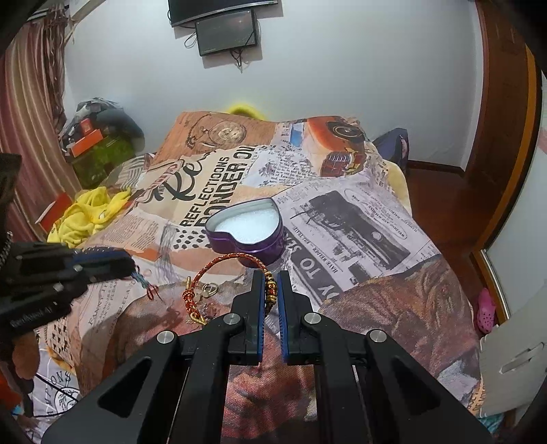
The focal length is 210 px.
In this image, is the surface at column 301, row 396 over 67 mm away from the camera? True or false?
true
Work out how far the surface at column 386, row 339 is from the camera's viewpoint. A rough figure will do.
61 mm
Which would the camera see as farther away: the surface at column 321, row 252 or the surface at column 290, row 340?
the surface at column 321, row 252
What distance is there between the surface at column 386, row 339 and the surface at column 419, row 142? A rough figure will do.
1899 mm
